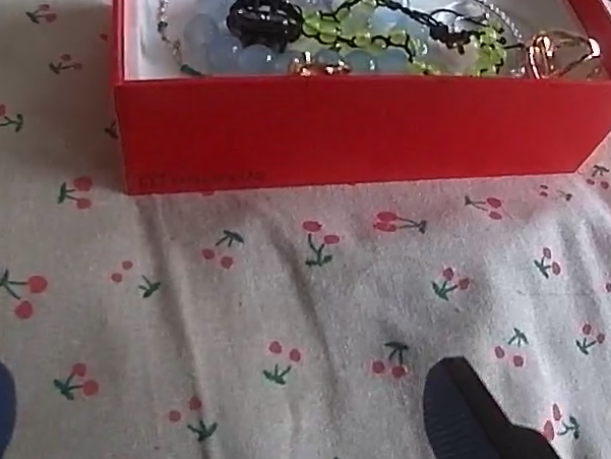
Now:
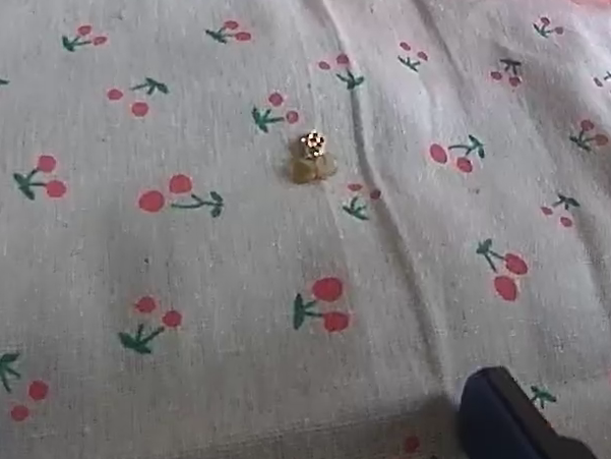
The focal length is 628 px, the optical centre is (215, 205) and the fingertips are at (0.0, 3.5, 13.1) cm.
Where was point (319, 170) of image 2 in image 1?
out of view
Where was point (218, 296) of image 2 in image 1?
out of view
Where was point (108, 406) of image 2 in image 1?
out of view
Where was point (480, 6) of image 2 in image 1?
[370, 271]
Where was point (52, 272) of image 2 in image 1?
out of view
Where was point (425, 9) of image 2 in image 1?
[304, 287]
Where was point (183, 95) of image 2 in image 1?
out of view
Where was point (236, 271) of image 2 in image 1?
out of view
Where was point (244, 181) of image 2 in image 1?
out of view
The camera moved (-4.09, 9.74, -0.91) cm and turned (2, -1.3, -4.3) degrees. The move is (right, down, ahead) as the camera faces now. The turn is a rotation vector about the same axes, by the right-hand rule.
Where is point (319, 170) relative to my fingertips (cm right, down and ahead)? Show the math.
Match in image 1: out of view, so can't triangulate
Depth ~ 14.8 cm
Right of the camera = (x - centre x) * depth / focal length = (319 - 215) * 14.8 / 628 = 2.5 cm
Down from the camera = (y - centre y) * depth / focal length = (170 - 205) * 14.8 / 628 = -0.8 cm
From the fingertips = (right, down, depth) - fingertips = (2.5, -0.8, 14.8) - (0.0, 3.5, 13.1) = (2.5, -4.3, 1.7) cm
Would closing now pinch that exact spot? no
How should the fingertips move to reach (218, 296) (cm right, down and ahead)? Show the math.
Match in image 1: out of view, so can't triangulate
Depth ~ 12.6 cm
Right of the camera = (x - centre x) * depth / focal length = (218 - 215) * 12.6 / 628 = 0.1 cm
Down from the camera = (y - centre y) * depth / focal length = (296 - 205) * 12.6 / 628 = 1.8 cm
From the fingertips = (right, down, depth) - fingertips = (0.1, 1.8, 12.6) - (0.0, 3.5, 13.1) = (0.1, -1.7, -0.5) cm
Would closing now pinch that exact spot? maybe
